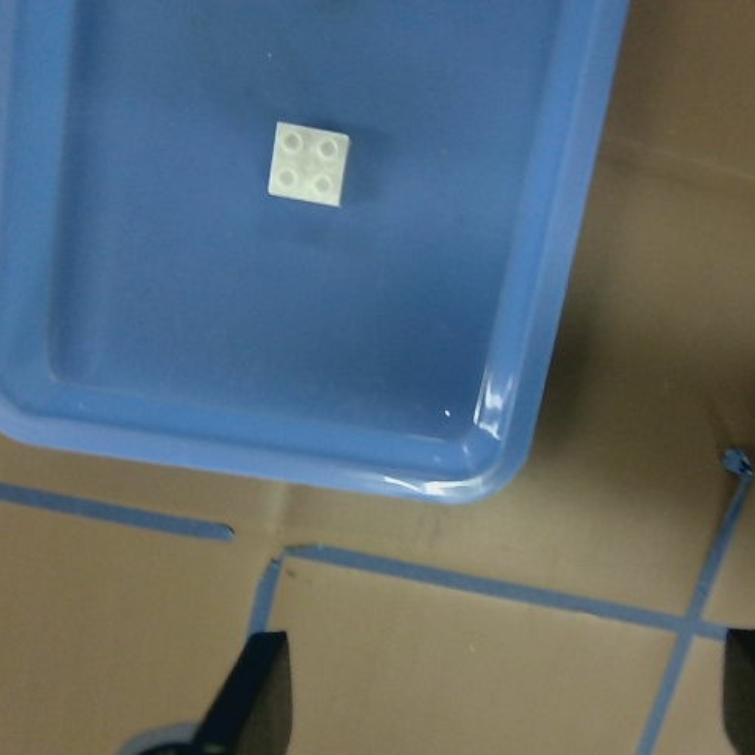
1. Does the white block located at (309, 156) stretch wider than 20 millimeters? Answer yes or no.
yes
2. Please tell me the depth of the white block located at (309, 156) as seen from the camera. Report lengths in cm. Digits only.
35.9
